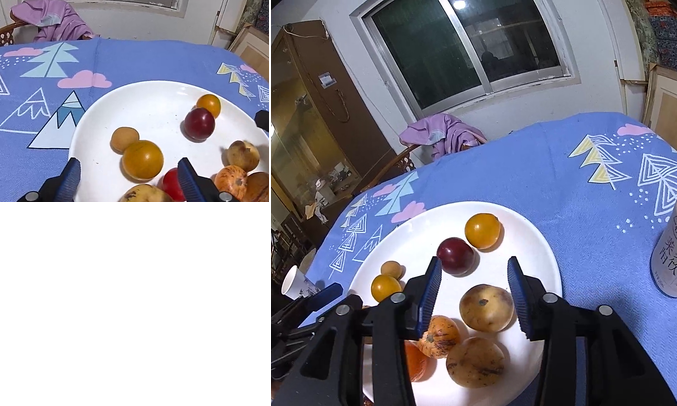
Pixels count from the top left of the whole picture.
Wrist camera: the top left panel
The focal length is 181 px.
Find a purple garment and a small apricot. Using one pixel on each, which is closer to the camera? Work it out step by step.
Purple garment: at (55, 19), depth ~ 74.6 cm
Small apricot: at (124, 138), depth ~ 17.8 cm
Depths: 17.8 < 74.6
Closer: small apricot
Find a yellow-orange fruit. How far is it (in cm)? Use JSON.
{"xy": [142, 159], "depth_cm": 15.3}
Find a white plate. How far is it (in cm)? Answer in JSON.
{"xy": [155, 104], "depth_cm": 24.6}
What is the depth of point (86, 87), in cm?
27.2
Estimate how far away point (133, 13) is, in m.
1.09
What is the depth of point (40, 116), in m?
0.22
